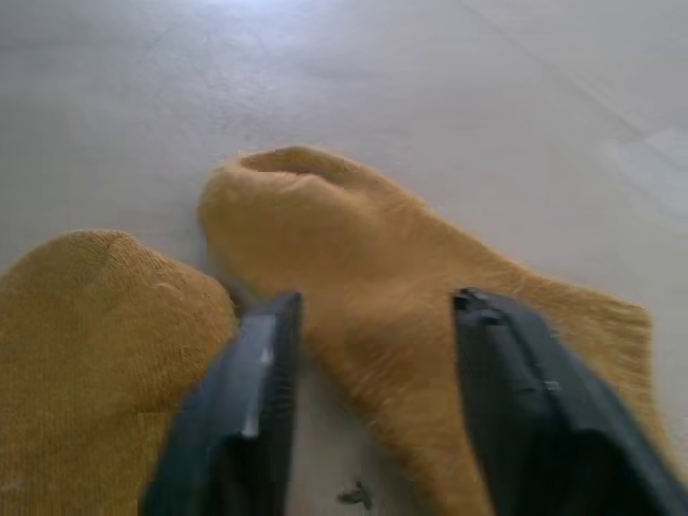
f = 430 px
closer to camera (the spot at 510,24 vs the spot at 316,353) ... The spot at 316,353.
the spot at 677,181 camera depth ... 196mm.
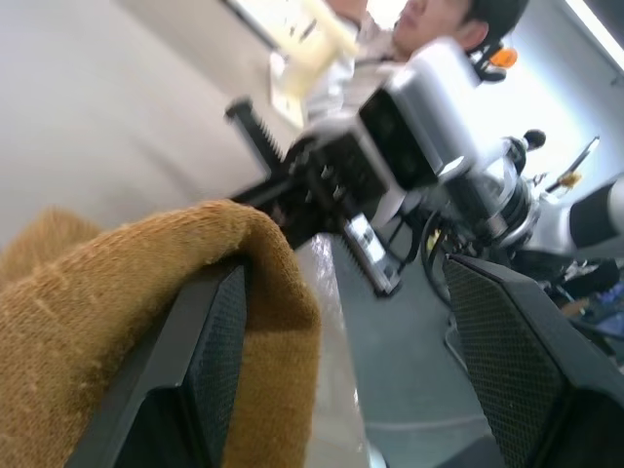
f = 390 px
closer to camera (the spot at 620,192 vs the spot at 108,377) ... The spot at 108,377.
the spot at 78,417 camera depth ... 64mm.
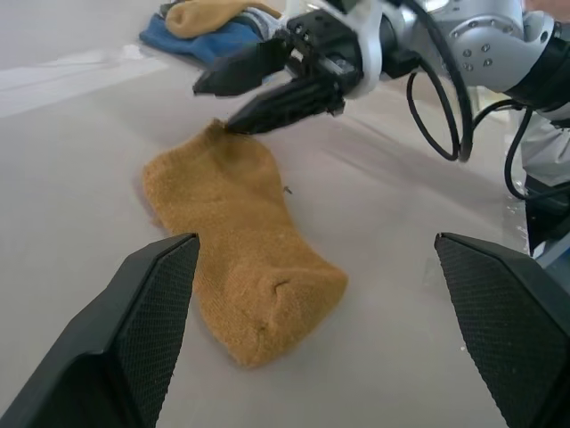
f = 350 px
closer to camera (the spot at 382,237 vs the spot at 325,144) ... The spot at 382,237.
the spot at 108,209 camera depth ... 193mm.
